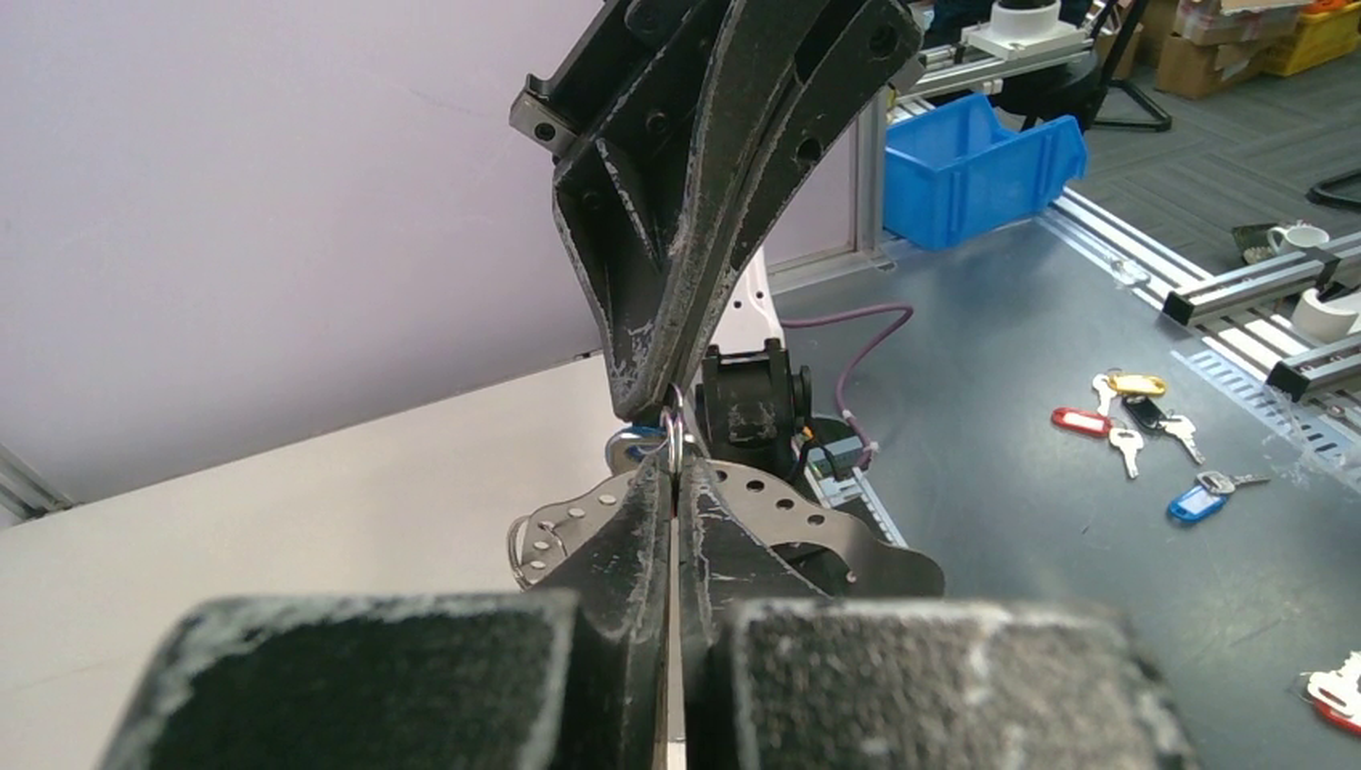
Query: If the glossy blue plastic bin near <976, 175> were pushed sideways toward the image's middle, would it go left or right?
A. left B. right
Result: A
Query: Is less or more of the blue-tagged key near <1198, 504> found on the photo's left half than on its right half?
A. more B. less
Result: B
